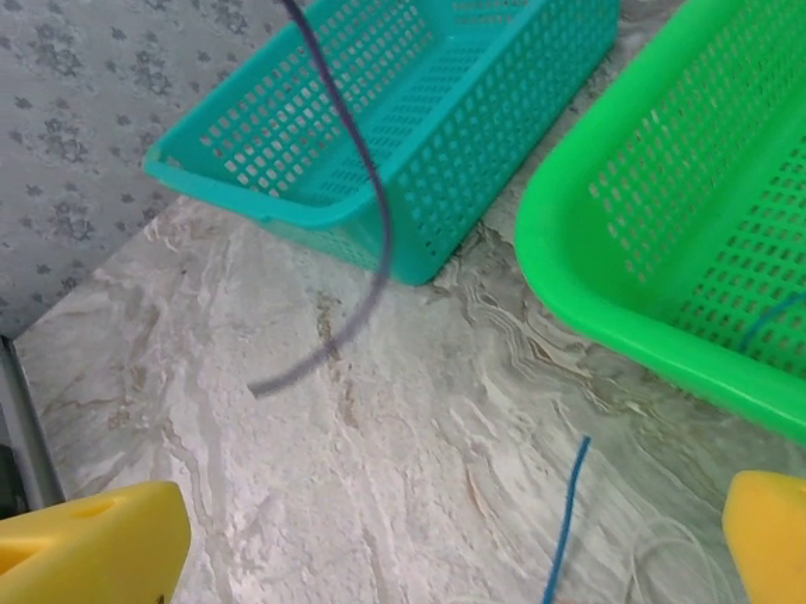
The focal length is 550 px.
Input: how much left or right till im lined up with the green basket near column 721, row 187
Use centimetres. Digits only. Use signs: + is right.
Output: +14.6
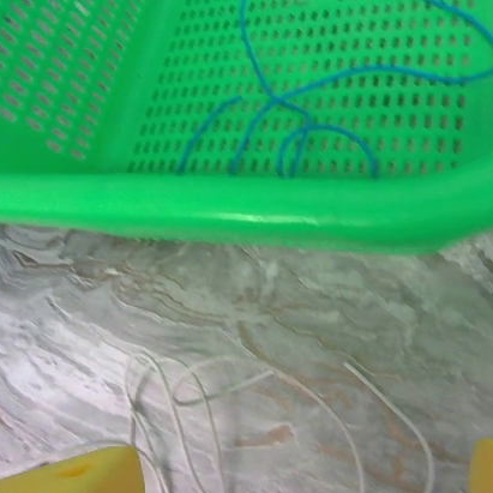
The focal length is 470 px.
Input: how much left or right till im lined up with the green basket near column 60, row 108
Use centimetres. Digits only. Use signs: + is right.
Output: -11.9
